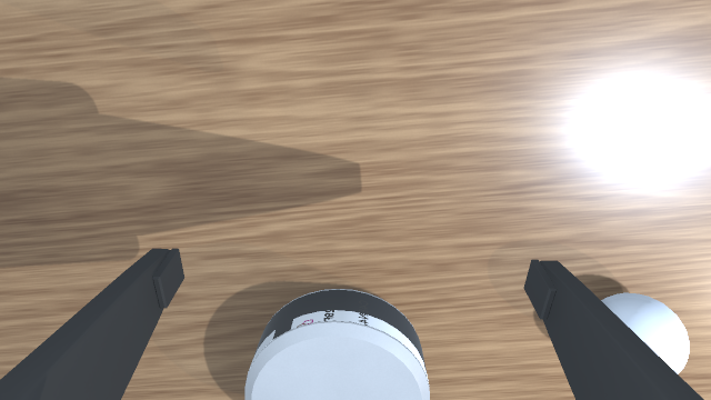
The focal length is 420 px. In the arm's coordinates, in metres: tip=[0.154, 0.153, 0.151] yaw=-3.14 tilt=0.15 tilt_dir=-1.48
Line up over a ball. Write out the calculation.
Ball: at (653, 326)
Going straight down, the gripper lands at: (358, 194)
Gap right in the picture ≈ 0.124 m
Gap up in the picture ≈ -0.042 m
Picture right, in the arm's axes = (cos(yaw), sin(yaw)) = (cos(-3.14), sin(-3.14)) = (-1.000, -0.002)
Picture up, in the arm's axes = (-sin(yaw), cos(yaw)) = (0.002, -1.000)
Move = gap right × picture right + gap up × picture up = 0.124 × (-1.000, -0.002) + (-0.042) × (0.002, -1.000) = (-0.124, 0.042) m
Target = tip + move = (0.154, 0.153) + (-0.124, 0.042) = (0.030, 0.195) m
Length of the move = √((-0.124)² + 0.042²) = 0.131 m
Already lined up (within 0.02 m)? 0.131 ≥ 0.02, so no
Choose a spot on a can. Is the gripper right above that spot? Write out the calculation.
Can: at (338, 351)
Going straight down, the gripper lands at: (358, 194)
Gap right in the picture ≈ -0.006 m
Gap up in the picture ≈ -0.059 m
Picture right, in the arm's axes = (cos(yaw), sin(yaw)) = (cos(-3.14), sin(-3.14)) = (-1.000, -0.002)
Picture up, in the arm's axes = (-sin(yaw), cos(yaw)) = (0.002, -1.000)
Move = gap right × picture right + gap up × picture up = -0.006 × (-1.000, -0.002) + (-0.059) × (0.002, -1.000) = (0.006, 0.059) m
Target = tip + move = (0.154, 0.153) + (0.006, 0.059) = (0.160, 0.212) m
Length of the move = √(0.006² + 0.059²) = 0.059 m
Lined up (within 0.02 m)? 0.059 ≥ 0.02, so no
